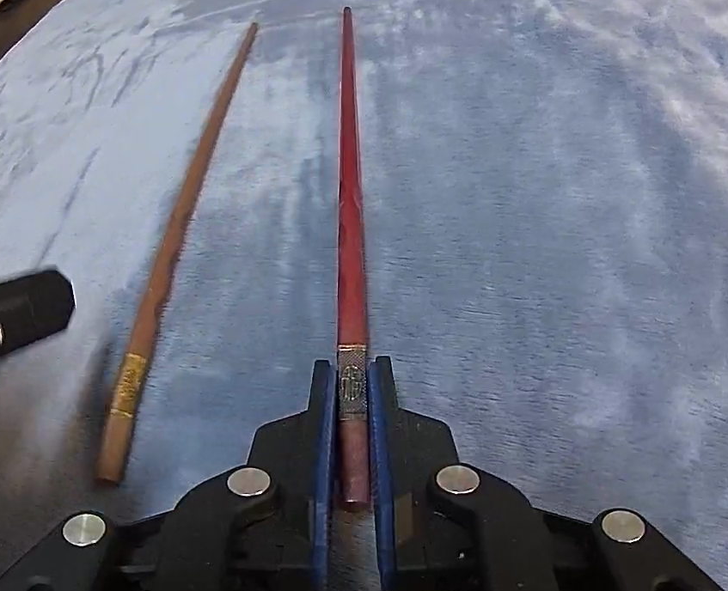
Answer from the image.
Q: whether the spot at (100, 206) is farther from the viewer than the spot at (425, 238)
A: Yep.
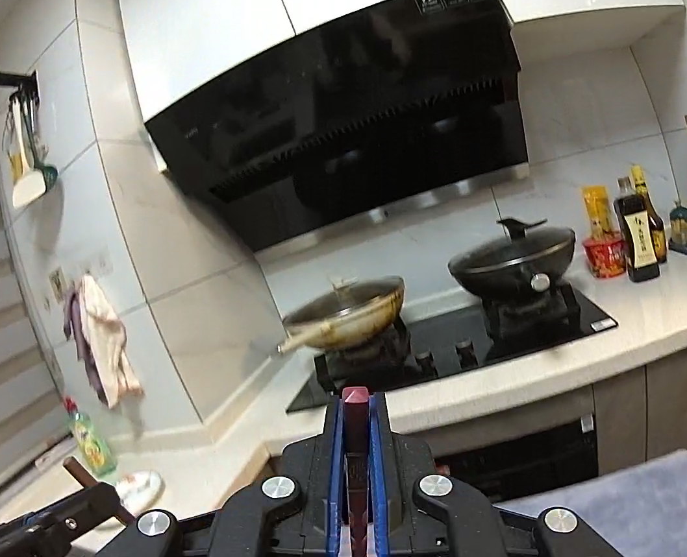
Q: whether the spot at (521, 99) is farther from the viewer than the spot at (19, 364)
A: Yep.
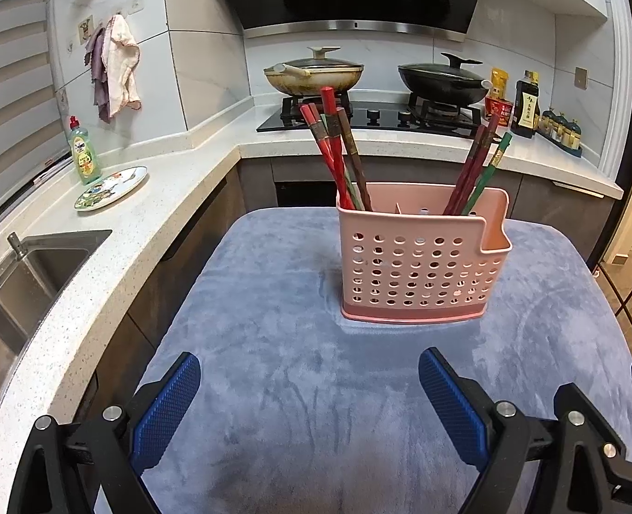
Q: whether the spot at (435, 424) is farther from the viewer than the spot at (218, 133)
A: Nope.
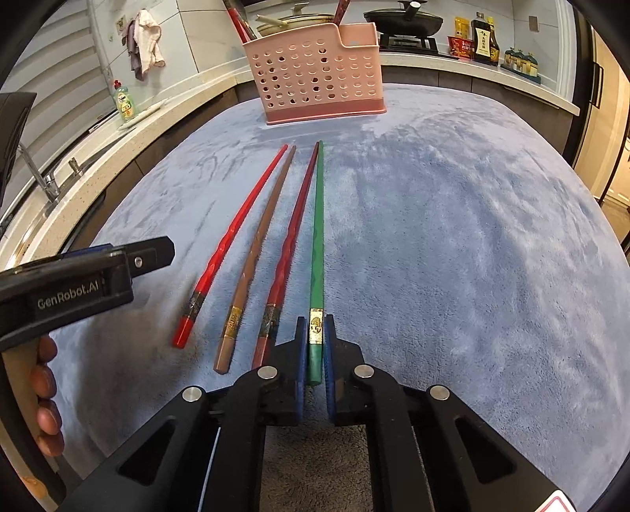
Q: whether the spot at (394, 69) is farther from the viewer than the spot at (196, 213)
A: Yep.
